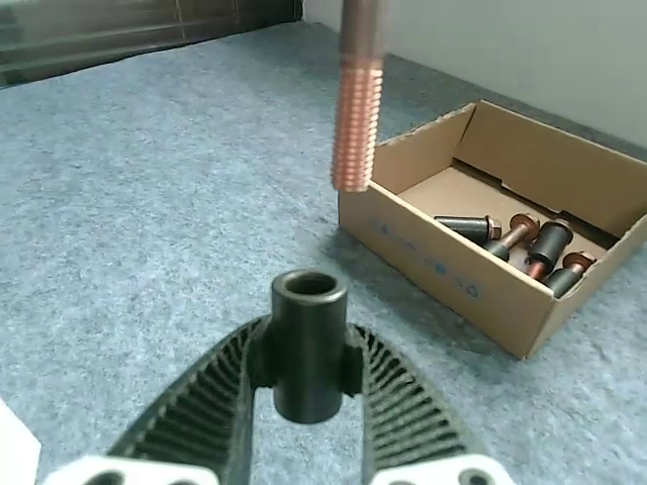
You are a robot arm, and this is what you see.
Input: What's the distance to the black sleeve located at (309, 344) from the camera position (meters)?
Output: I'd say 0.107 meters.
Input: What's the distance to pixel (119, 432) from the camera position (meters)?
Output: I'd say 0.211 meters.
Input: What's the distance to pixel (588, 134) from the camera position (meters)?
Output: I'd say 0.435 meters.
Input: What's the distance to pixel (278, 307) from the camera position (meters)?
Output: I'd say 0.108 meters.
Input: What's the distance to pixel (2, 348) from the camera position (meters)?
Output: I'd say 0.247 meters.
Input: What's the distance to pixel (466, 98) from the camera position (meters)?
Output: I'd say 0.497 meters.
